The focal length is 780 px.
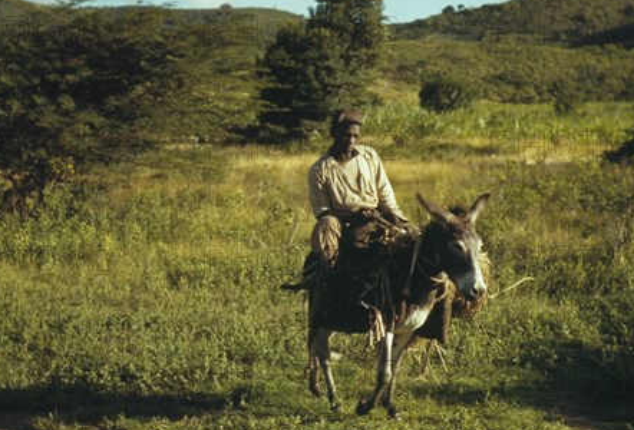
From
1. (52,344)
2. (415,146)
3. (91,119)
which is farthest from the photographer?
(415,146)

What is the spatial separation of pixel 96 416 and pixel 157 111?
9.85 m

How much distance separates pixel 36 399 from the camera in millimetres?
7948

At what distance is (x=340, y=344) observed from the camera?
9167 millimetres

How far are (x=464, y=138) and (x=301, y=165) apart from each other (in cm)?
937

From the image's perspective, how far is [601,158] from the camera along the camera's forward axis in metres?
20.2

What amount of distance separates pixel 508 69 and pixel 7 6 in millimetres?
43003

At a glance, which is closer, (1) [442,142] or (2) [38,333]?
(2) [38,333]

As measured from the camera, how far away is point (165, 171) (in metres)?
17.7

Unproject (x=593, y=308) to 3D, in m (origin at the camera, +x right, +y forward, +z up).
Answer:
(3.66, 10.22, -1.24)

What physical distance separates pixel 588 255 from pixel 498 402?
5.33 m

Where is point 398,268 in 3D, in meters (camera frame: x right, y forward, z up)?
(0.68, 6.54, -0.45)

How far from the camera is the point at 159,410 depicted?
748 cm

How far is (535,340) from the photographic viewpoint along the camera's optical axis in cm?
915

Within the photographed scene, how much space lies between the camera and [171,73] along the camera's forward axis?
1642 centimetres

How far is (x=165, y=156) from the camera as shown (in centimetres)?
1669

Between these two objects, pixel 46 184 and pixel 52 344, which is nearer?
pixel 52 344

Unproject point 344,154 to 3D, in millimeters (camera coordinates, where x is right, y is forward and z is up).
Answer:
(245, 6783, 534)

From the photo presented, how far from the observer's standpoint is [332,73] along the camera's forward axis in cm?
3096

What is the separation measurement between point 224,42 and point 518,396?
38.4 feet

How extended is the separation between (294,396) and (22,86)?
1064 cm

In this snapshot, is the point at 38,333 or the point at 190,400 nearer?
the point at 190,400

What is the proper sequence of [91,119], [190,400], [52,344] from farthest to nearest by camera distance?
[91,119]
[52,344]
[190,400]
